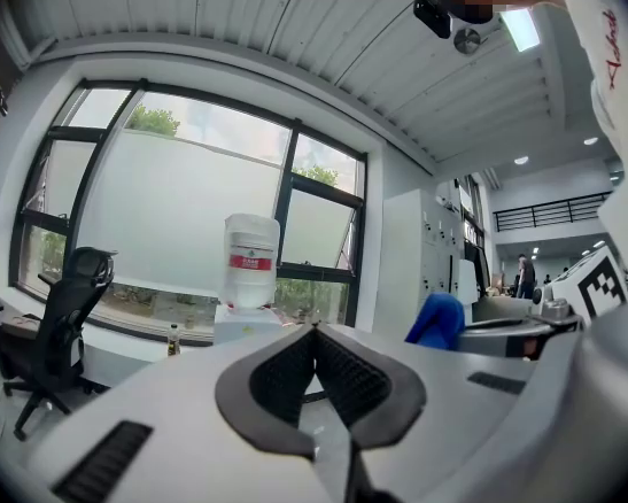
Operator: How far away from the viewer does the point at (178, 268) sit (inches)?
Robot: 44.3 in
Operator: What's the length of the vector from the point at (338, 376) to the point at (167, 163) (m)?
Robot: 1.734 m
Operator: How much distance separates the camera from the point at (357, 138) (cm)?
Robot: 168.4 cm
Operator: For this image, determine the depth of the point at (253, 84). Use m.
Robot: 1.079 m
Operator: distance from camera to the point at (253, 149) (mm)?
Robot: 1391 mm
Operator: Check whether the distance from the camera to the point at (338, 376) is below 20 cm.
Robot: yep
